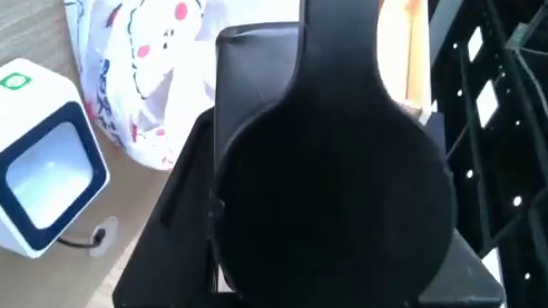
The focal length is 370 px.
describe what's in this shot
A large black rounded shape fills the middle of the view, with a white device with a dark-framed front and a white patterned plastic bag on a wooden surface to the left, and a dark area with bright spots on the right.
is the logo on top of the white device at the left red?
No, it's green
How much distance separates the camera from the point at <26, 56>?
257 mm.
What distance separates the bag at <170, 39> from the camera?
About 294 mm from the camera.
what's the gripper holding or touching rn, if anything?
Can't tell, the black shape in the middle blocks the view
